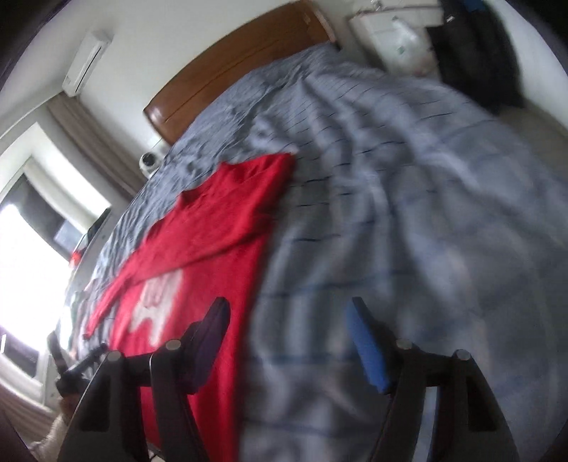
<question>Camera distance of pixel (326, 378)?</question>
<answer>4.3 in</answer>
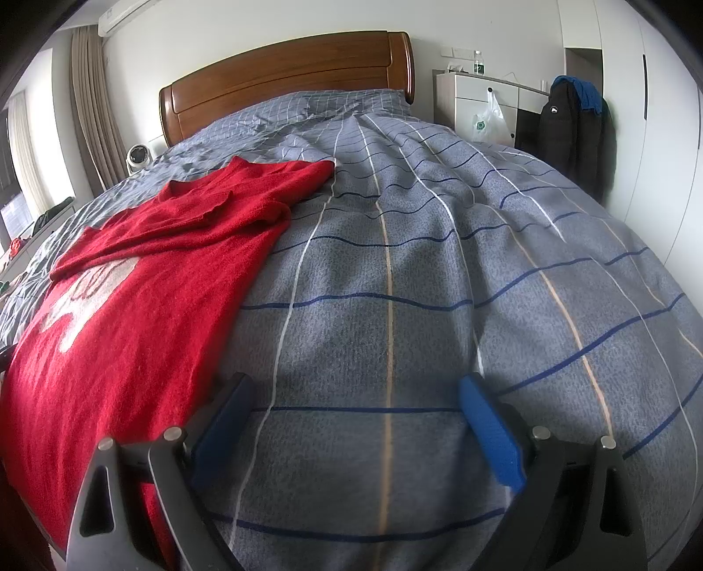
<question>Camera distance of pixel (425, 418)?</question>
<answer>3.3 in</answer>
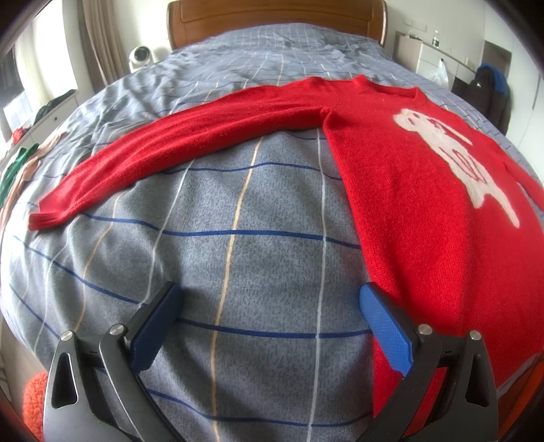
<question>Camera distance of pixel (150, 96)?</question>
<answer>11.4 in</answer>
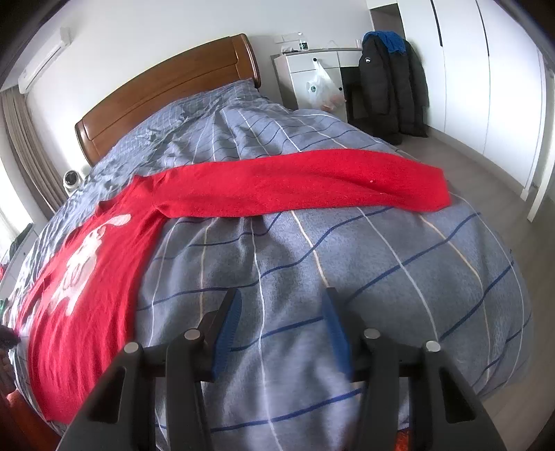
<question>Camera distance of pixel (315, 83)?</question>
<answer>45.9 in</answer>
